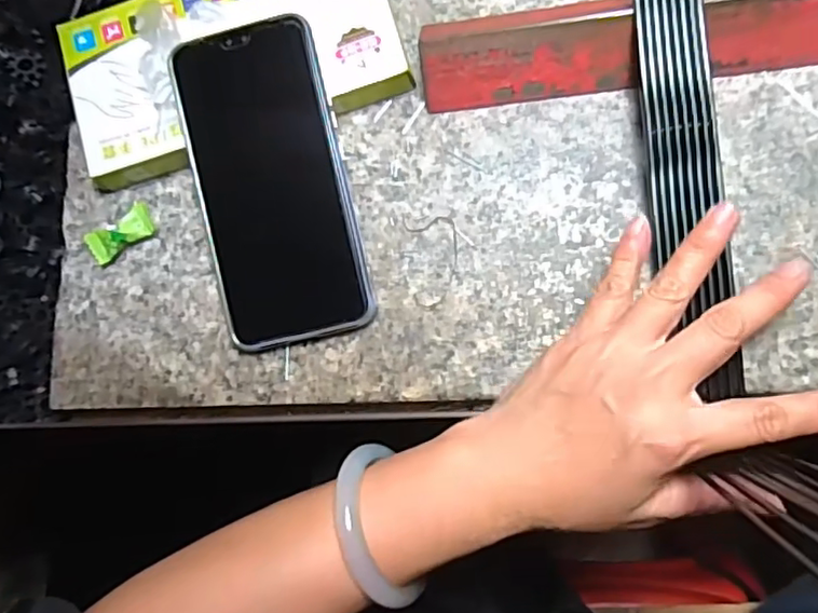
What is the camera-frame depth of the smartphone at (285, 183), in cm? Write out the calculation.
Opposite edges: (236, 27), (308, 341)
True size across the view ≈ 16.1 cm
Size in the image = √((308 - 236)² + (341 - 27)²) = 322 px
Focal length ≈ 650 px
Distance = focal length × true size / size in the image = 650 × 16.1 / 322 = 32.5 cm
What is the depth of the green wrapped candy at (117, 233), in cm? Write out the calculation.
Opposite edges: (90, 254), (152, 214)
True size across the view ≈ 4.0 cm
Size in the image = √((152 - 90)² + (254 - 214)²) = 74 px
Distance = focal length × true size / size in the image = 650 × 4.0 / 74 = 35.1 cm
